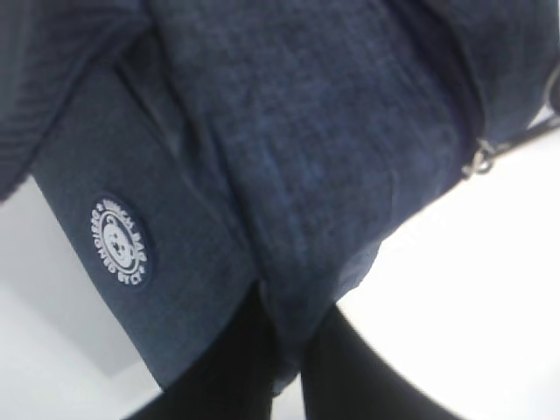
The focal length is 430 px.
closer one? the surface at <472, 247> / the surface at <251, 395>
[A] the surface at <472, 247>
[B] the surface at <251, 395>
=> B
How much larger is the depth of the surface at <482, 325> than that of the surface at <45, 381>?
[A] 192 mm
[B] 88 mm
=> B
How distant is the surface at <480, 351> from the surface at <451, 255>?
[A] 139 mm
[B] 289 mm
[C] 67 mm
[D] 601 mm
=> C
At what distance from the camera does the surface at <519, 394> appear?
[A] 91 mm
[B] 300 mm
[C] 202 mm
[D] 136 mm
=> B
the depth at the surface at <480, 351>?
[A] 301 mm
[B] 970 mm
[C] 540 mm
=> A
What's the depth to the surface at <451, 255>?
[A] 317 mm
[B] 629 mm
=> A
